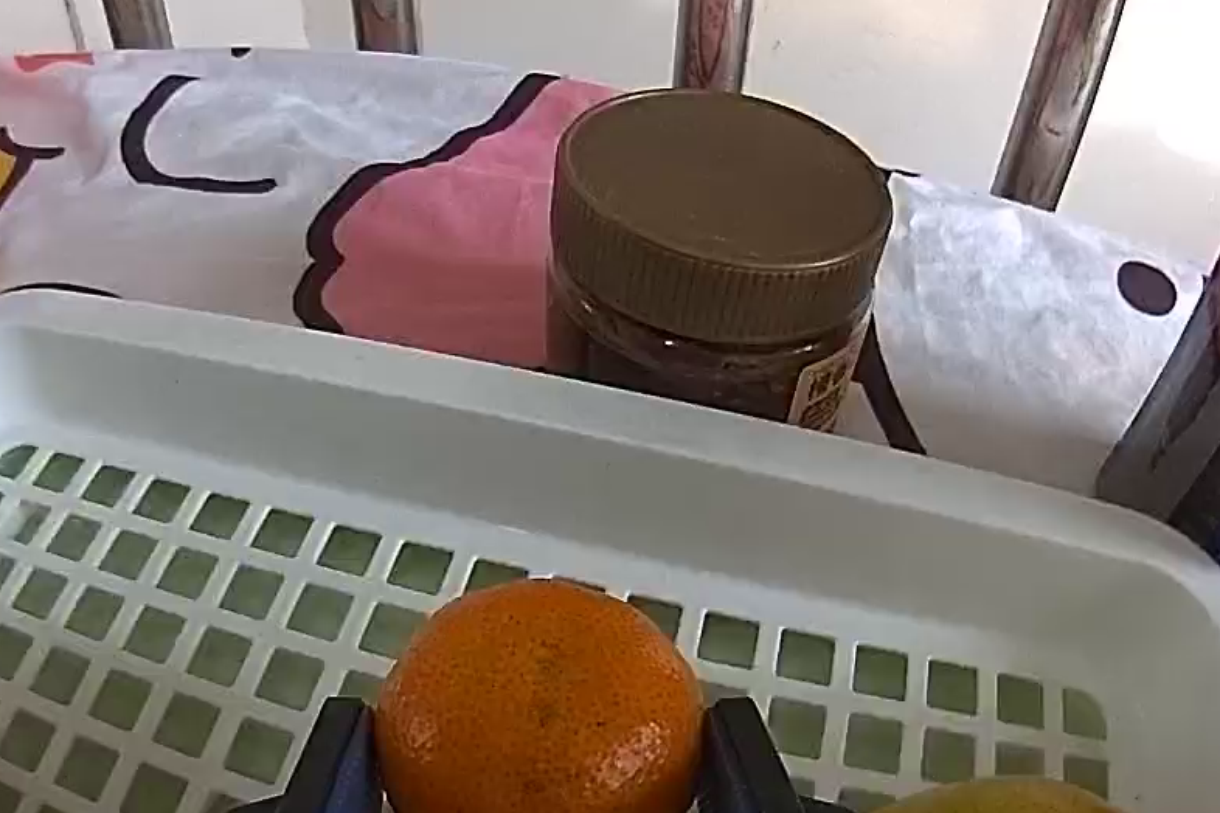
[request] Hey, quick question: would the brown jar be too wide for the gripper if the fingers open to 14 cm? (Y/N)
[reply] N.
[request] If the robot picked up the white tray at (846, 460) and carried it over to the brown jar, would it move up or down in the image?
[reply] up
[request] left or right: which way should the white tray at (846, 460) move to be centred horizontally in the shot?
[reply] left
